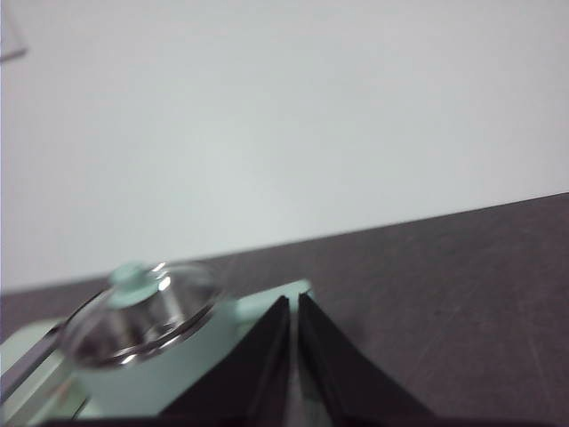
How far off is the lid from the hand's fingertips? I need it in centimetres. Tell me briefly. Around 30.7 centimetres, I'd say.
